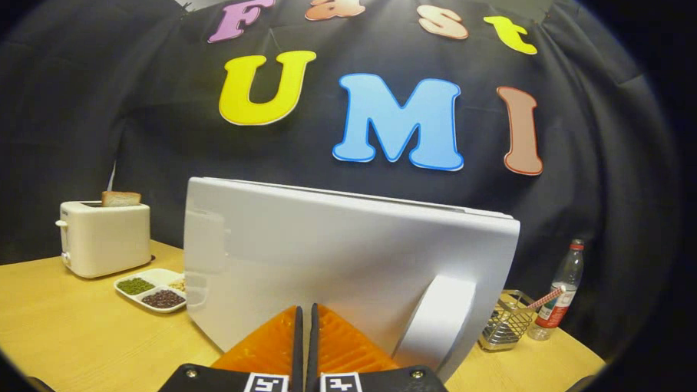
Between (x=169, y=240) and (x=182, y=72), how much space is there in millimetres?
704

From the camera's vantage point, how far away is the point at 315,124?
2.094 ft

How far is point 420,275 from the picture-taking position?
123 millimetres

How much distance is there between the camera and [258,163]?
64.4 centimetres

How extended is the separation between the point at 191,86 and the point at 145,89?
0.793 feet

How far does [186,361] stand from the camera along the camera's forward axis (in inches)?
7.26

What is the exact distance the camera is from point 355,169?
2.040ft

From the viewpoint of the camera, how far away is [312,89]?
0.644m

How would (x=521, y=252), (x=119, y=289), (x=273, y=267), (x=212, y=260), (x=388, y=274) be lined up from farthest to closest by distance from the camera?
(x=521, y=252) > (x=119, y=289) > (x=212, y=260) > (x=273, y=267) > (x=388, y=274)

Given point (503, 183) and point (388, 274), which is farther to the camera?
point (503, 183)

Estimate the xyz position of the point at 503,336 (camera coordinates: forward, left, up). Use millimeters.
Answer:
(290, -269, -253)

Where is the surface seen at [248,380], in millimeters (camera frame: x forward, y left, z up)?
(55, 30, -69)

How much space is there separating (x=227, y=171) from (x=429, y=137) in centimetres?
55.4

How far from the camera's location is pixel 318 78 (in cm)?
64.5

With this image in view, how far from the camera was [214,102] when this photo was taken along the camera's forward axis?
65.6 centimetres

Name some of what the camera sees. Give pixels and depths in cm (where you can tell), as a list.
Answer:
- wire basket (508,322)
- wooden table (66,352)
- white microwave (343,260)
- handle (439,322)
- toaster (104,236): 30.4 cm

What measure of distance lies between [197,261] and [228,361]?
0.208 m

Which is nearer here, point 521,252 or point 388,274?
point 388,274
